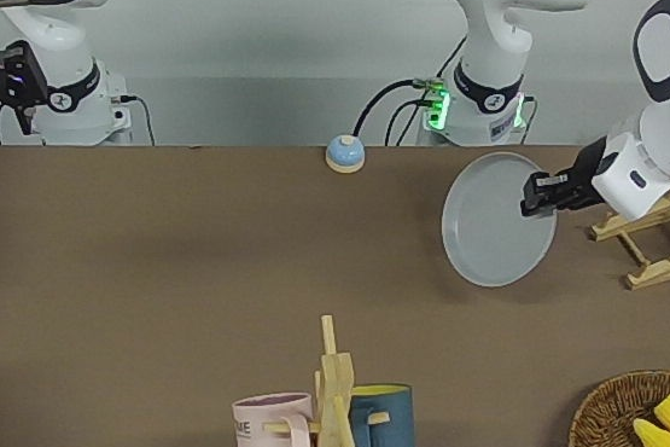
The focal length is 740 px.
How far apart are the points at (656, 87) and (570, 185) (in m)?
0.160
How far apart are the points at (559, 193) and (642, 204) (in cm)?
12.9
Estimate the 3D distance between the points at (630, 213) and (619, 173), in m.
0.045
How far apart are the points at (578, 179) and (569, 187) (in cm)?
2.1
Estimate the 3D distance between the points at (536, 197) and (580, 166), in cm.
6.3
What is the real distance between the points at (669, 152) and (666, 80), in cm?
7.4
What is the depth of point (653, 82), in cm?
75.9
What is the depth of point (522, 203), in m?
0.989
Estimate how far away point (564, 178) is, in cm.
89.5
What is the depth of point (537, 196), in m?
0.911
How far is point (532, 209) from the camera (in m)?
0.981
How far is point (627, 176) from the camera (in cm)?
79.1
